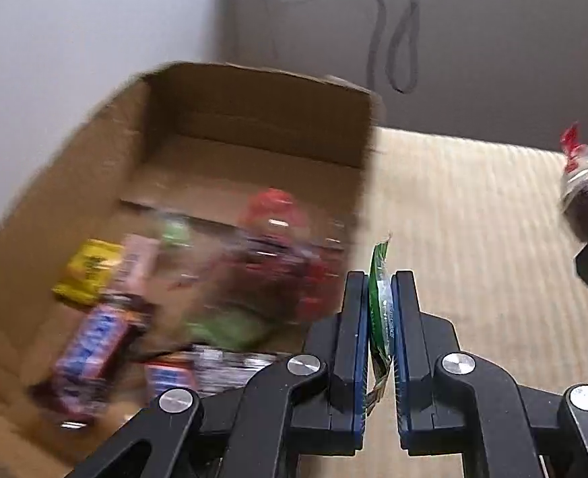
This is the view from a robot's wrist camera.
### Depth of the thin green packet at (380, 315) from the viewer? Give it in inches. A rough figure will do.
4 inches

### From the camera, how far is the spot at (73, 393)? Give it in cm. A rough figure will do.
17 centimeters

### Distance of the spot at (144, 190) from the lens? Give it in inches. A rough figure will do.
10 inches

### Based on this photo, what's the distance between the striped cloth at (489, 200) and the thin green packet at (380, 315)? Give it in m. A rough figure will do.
0.20 meters

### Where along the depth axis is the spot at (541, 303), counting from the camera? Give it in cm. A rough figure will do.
21 centimeters

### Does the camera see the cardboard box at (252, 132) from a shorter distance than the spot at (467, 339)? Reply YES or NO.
NO

